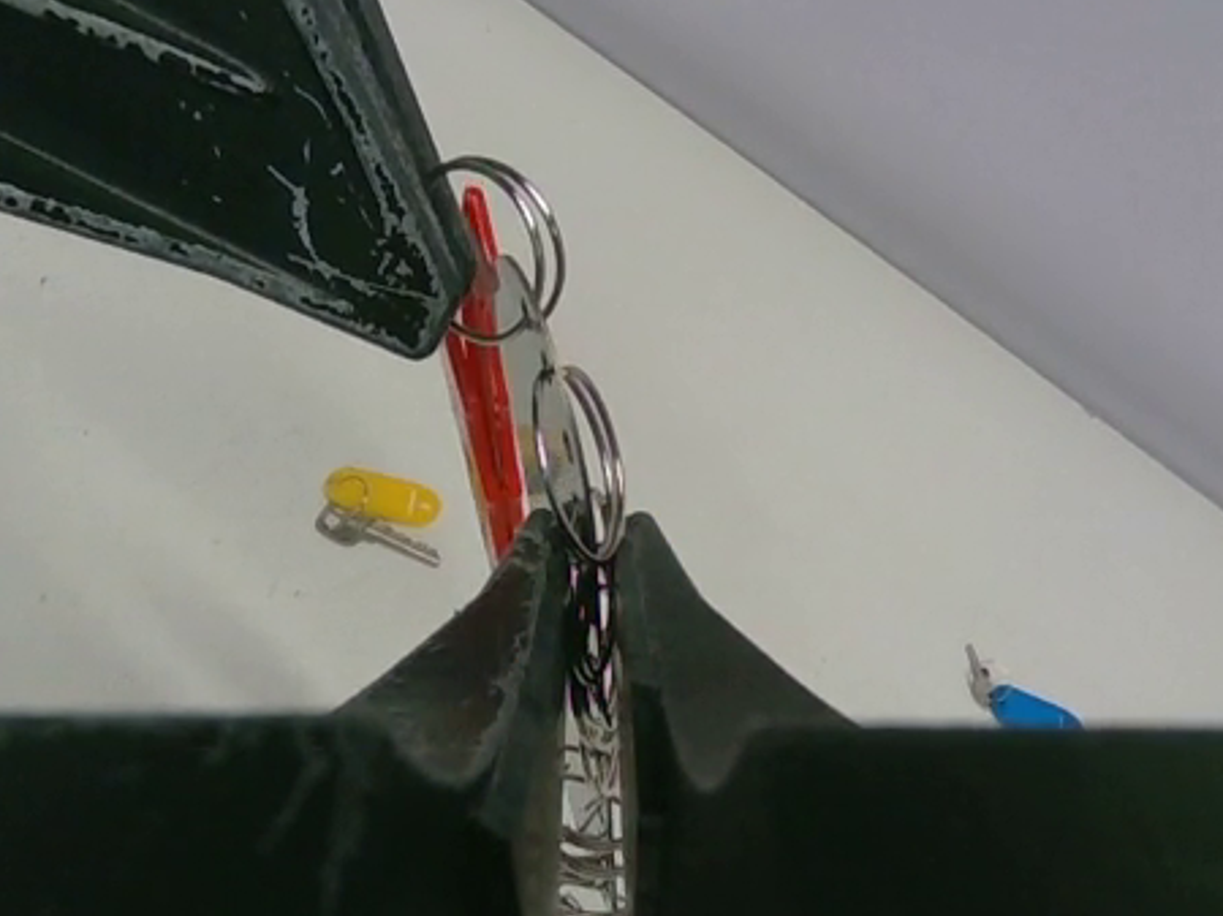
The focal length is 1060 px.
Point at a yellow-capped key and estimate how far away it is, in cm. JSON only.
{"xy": [368, 496], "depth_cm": 44.5}
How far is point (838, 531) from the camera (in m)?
0.523
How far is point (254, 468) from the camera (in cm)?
44.0
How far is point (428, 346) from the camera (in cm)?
13.9
